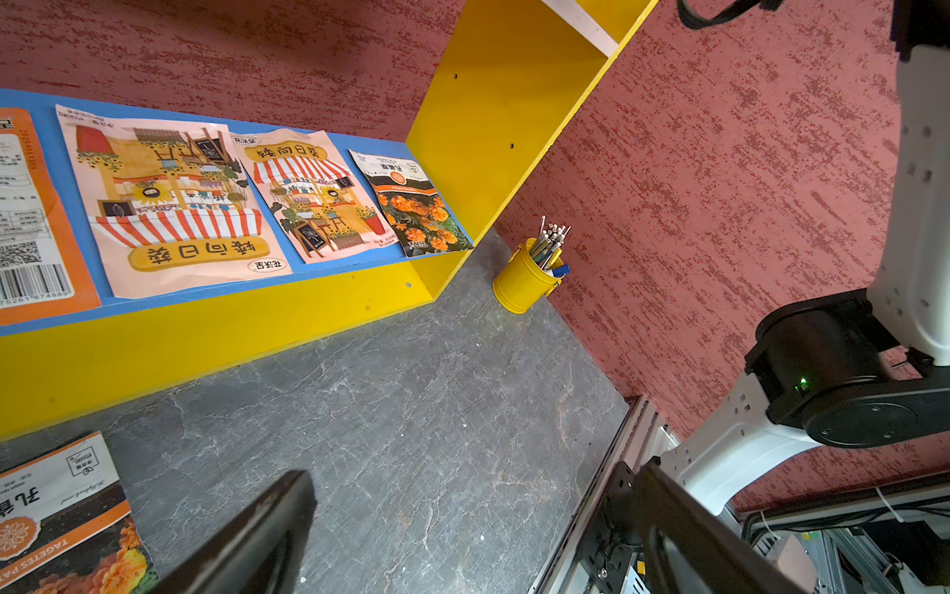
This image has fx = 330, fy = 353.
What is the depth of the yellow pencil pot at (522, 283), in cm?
59.3
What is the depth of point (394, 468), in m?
0.391
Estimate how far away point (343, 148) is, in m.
0.434
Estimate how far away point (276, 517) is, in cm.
7.9
